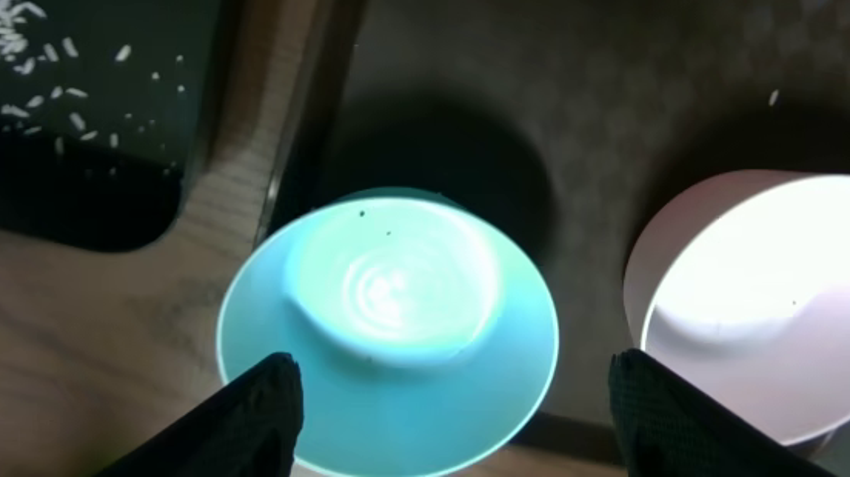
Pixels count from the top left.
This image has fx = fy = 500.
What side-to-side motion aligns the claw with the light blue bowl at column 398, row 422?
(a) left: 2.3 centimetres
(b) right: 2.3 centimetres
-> a
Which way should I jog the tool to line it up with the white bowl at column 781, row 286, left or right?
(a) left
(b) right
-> b
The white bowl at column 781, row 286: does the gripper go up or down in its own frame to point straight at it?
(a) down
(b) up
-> a
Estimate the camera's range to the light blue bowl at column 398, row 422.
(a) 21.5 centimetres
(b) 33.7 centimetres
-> a
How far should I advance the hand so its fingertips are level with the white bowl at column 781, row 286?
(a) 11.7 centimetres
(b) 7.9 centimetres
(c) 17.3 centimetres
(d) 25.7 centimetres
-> a
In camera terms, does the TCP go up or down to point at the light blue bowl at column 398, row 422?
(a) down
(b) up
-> a
